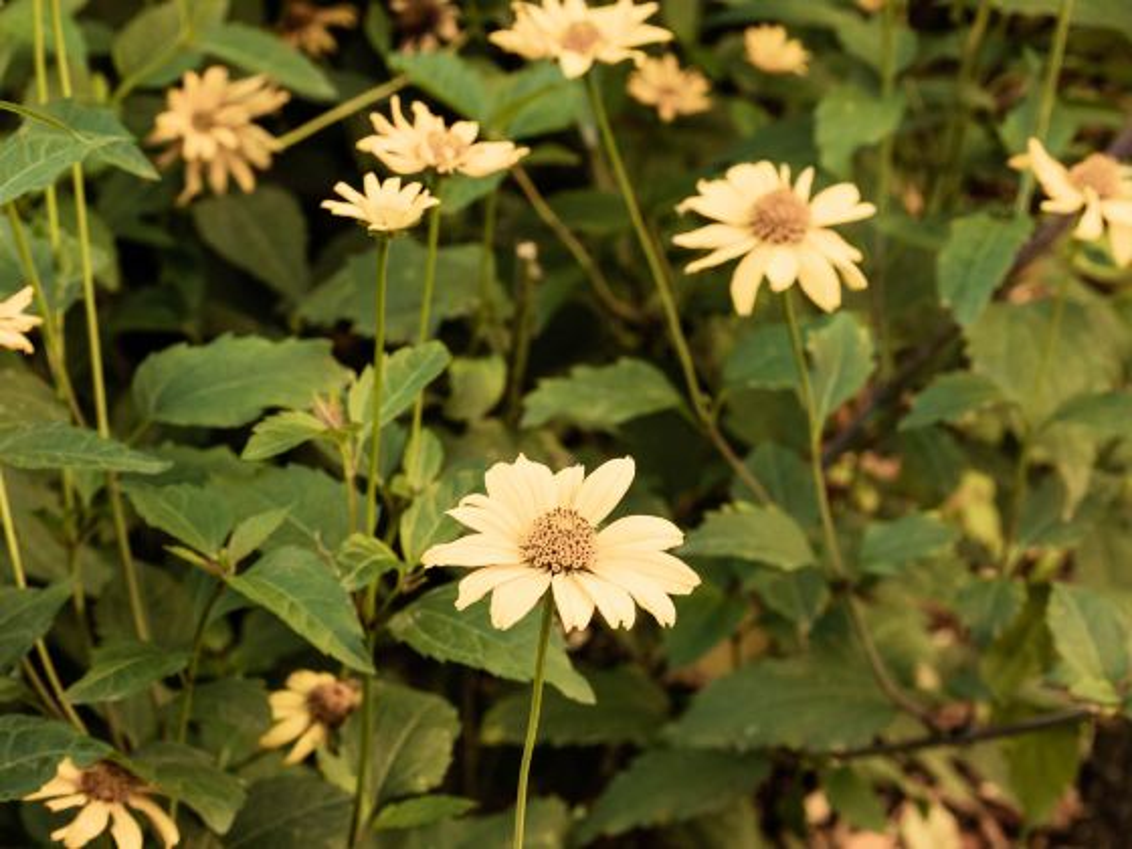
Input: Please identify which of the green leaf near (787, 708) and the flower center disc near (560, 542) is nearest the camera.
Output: flower center disc
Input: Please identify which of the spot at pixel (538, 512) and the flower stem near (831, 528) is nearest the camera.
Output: spot at pixel (538, 512)
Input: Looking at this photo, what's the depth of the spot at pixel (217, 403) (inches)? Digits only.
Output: 22.1
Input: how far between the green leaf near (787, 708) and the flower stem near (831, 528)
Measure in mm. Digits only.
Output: 67
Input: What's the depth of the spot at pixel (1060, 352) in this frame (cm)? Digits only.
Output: 68.6
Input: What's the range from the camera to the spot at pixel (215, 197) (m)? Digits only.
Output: 0.742
